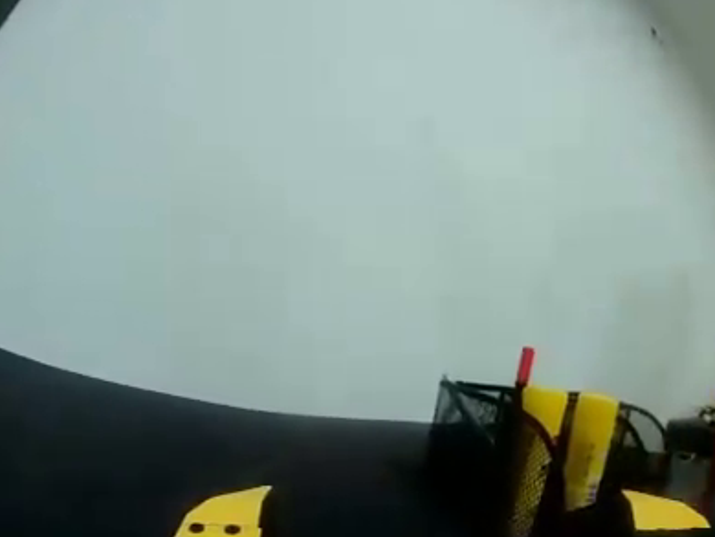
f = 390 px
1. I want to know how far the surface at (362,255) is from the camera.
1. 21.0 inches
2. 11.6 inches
1. 21.0 inches
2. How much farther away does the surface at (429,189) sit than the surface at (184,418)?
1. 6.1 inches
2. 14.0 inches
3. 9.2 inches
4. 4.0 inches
3. 9.2 inches
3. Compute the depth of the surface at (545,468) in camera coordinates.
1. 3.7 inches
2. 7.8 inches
2. 7.8 inches
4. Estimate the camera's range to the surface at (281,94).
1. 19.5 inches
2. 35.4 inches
1. 19.5 inches
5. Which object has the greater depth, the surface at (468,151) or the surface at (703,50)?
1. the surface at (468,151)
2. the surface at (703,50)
2. the surface at (703,50)
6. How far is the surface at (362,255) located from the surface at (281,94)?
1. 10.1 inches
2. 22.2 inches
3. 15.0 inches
1. 10.1 inches
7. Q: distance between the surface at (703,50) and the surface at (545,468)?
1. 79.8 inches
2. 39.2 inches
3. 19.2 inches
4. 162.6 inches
1. 79.8 inches
